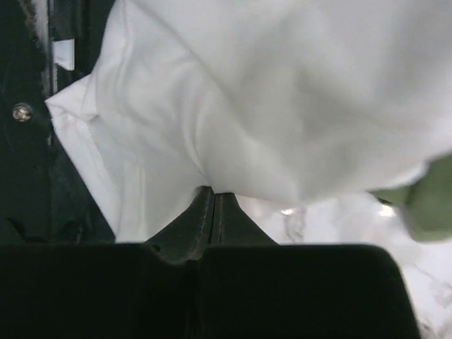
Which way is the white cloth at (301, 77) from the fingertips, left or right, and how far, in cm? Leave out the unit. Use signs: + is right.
+3.2
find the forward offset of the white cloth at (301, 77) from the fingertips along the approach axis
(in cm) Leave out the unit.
1.4
